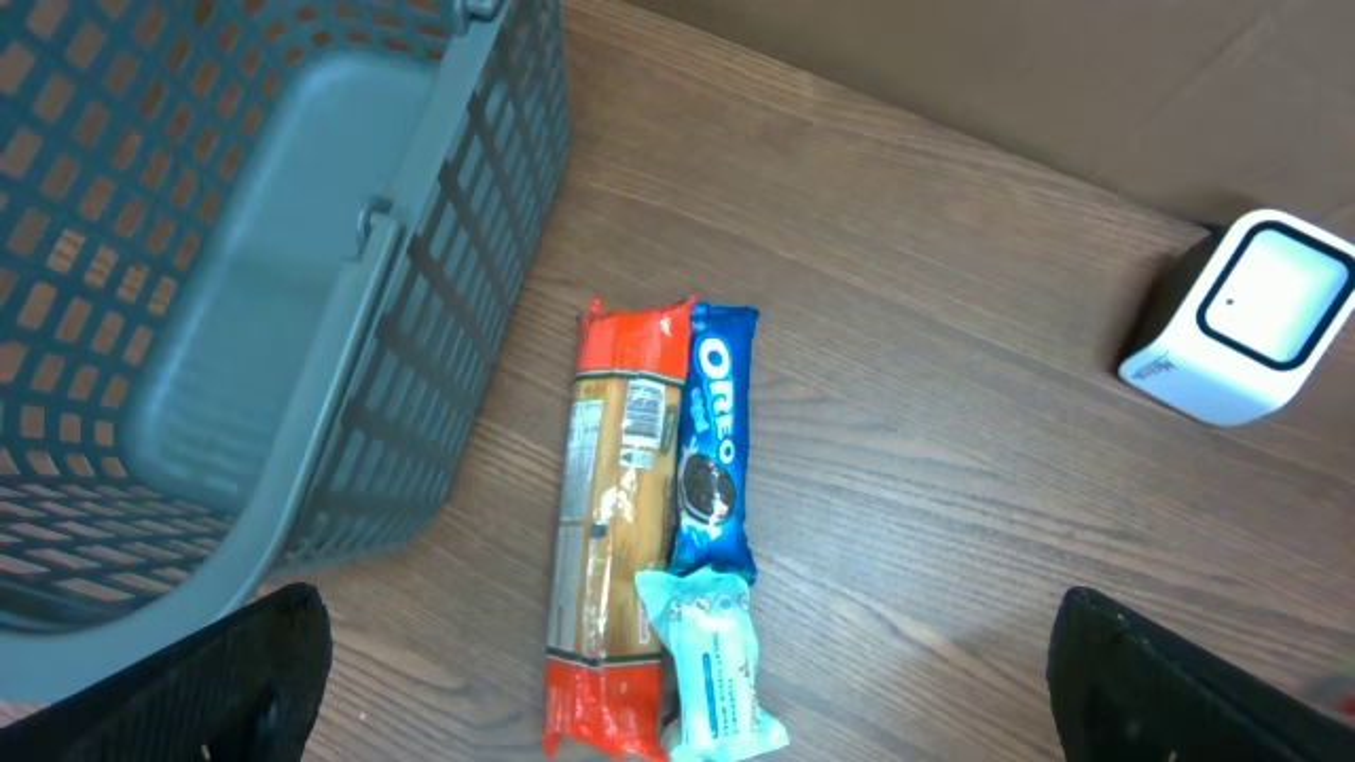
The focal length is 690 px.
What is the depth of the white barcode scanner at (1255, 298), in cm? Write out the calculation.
Real size ≈ 14.1 cm
Opposite edges: (1190, 415), (1298, 221)
Size in pixels = √((1298 − 1190)² + (415 − 221)²) = 222 px
Depth = focal length × real size ÷ size in pixels = 690 × 14.1 ÷ 222 = 43.8 cm
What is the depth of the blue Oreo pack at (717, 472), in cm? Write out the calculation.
Real size ≈ 17.8 cm
Opposite edges: (712, 566), (728, 308)
Size in pixels = √((728 − 712)² + (566 − 308)²) = 258 px
Depth = focal length × real size ÷ size in pixels = 690 × 17.8 ÷ 258 = 47.6 cm
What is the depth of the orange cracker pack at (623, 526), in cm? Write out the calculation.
Real size ≈ 7.3 cm
Opposite edges: (560, 523), (672, 530)
Size in pixels = √((672 − 560)² + (530 − 523)²) = 112 px
Depth = focal length × real size ÷ size in pixels = 690 × 7.3 ÷ 112 = 45.0 cm
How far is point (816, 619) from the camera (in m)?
0.466
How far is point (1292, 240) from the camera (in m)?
0.444
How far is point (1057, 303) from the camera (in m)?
0.525
